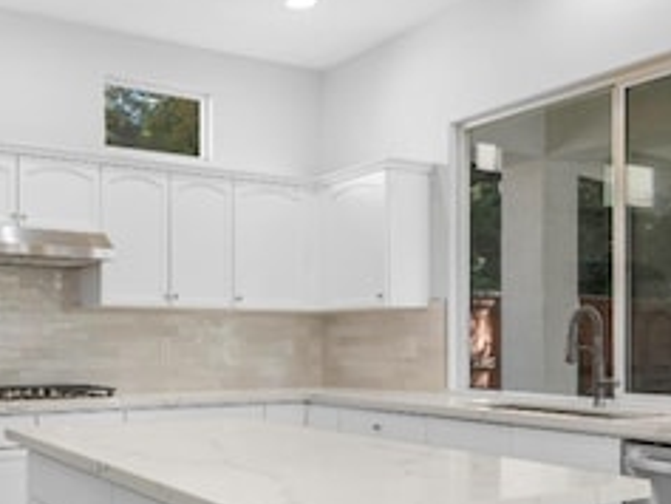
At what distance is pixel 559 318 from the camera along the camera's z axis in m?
4.44

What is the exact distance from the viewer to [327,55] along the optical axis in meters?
5.50

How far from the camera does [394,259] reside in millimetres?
4762

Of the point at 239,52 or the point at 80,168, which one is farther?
the point at 239,52

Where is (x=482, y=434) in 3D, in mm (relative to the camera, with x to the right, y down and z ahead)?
(592, 784, 3618)

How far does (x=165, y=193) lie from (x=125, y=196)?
0.83 ft

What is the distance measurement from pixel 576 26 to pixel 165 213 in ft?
7.12

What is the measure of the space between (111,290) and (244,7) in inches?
67.2

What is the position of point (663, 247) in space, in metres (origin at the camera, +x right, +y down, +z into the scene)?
(1.37, 0.01, 4.01)

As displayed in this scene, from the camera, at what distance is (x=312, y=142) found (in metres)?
5.73

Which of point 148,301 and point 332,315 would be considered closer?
point 148,301

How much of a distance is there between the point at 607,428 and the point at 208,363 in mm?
2550

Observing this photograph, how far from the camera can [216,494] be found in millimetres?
1455

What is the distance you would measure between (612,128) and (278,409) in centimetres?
212

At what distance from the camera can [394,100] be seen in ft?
17.1

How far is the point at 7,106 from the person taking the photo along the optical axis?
4329 millimetres

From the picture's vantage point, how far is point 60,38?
460cm

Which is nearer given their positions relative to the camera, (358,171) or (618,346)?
(618,346)

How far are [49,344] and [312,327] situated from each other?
1.90 m

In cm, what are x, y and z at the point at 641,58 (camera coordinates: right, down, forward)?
(123, -79, 399)

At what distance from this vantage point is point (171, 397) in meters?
4.16
